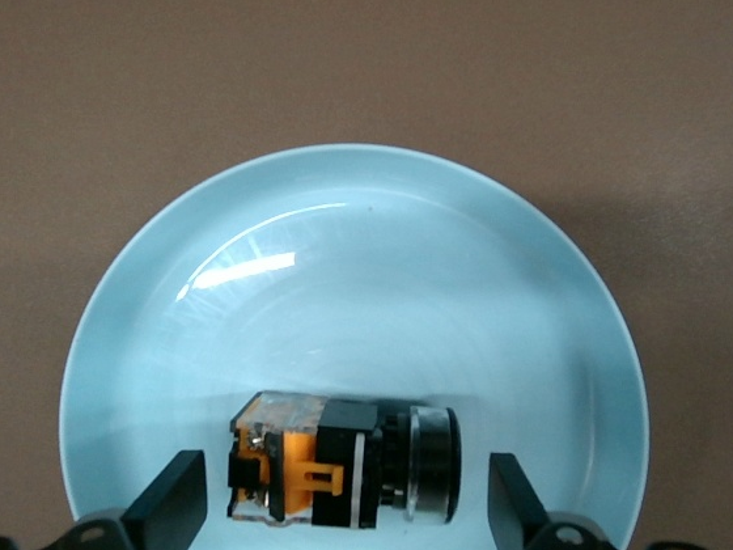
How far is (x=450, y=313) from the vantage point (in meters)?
0.17

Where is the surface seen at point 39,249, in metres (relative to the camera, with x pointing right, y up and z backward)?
(-0.115, 0.009, -0.180)

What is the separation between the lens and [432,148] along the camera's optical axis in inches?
6.74

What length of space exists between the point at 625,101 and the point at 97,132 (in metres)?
0.18

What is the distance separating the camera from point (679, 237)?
167 millimetres

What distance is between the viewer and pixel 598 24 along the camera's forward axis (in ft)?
0.55

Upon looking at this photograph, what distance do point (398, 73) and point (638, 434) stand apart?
0.455 feet

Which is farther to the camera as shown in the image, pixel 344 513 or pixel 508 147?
pixel 508 147

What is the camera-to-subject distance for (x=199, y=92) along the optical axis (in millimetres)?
175

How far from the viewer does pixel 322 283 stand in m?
0.17

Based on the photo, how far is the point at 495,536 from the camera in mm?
139

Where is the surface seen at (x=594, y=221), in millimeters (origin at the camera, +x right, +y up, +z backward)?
(77, 18, -168)

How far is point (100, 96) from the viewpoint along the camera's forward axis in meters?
0.18

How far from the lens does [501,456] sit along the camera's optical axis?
146mm

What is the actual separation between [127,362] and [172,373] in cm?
1.5

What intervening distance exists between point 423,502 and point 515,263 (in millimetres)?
78

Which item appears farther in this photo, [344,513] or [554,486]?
[554,486]

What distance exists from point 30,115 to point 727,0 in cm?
23.6

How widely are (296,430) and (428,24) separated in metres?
0.14

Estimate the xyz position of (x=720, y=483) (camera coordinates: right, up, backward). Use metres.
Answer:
(0.123, -0.072, -0.169)
